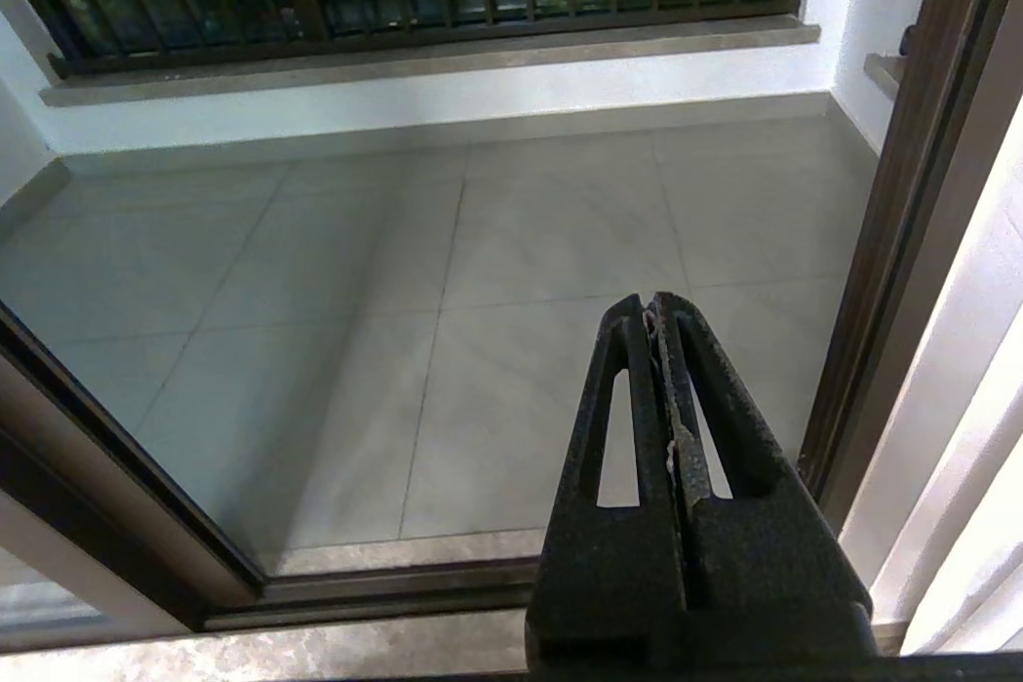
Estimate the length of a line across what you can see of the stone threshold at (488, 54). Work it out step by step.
Physical size ≈ 253.2 cm
Endpoints: (40, 93), (818, 27)
Size in pixels = √((818 - 40)² + (93 - 27)²) = 781 px
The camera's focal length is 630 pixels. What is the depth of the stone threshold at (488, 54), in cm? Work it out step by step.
Distance = focal length · physical size / size in pixels = 630 · 253.2 / 781 = 204.2 cm
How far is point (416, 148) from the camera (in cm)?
212.8
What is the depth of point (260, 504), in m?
1.21
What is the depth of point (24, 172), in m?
2.02
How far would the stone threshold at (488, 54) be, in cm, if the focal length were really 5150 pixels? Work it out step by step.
Distance = focal length · physical size / size in pixels = 5150 · 253.2 / 781 = 1669.6 cm
